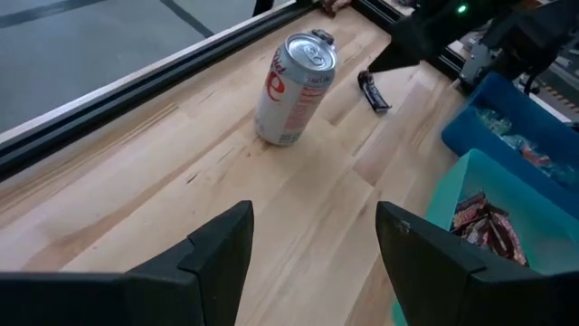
Getting the TCP in line with the can at [302, 68] takes 0 millimeters to the left and 47 millimeters up.
Counting only the direction the gripper points, the can at [302, 68] is ahead of the jaw tips by 193 millimeters.
